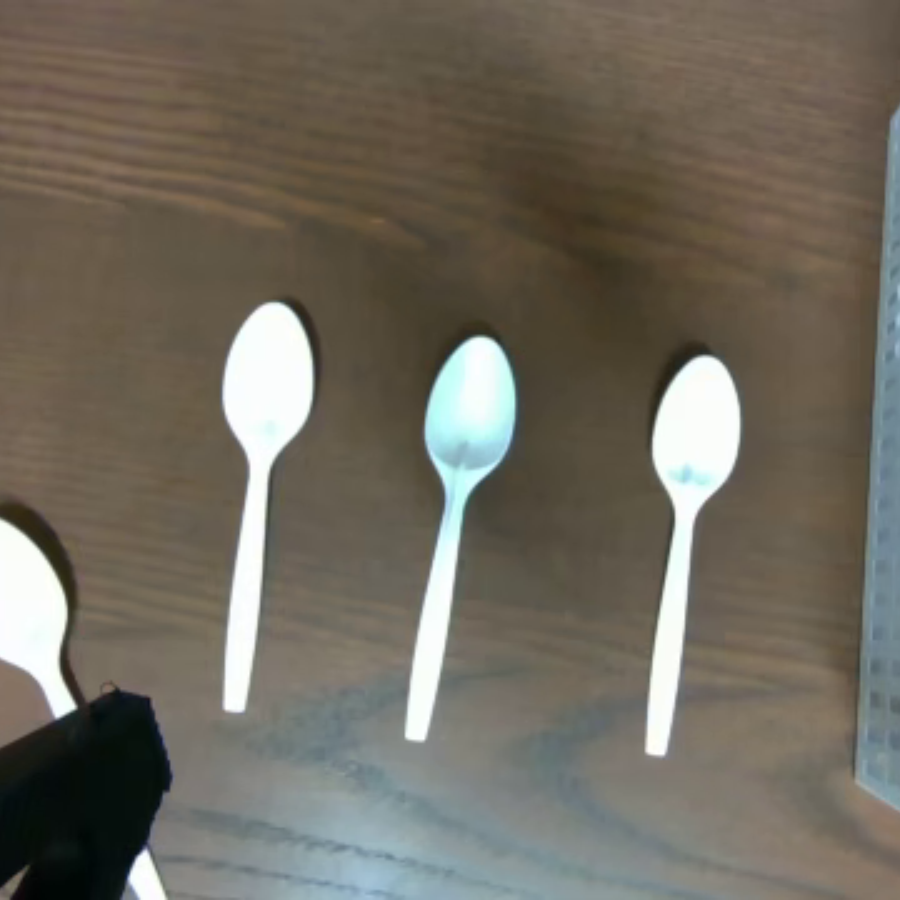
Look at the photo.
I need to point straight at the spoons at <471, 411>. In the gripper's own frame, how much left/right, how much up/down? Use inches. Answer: left by 1.0 inches and down by 2.5 inches
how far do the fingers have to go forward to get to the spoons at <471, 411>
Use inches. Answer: around 9.6 inches
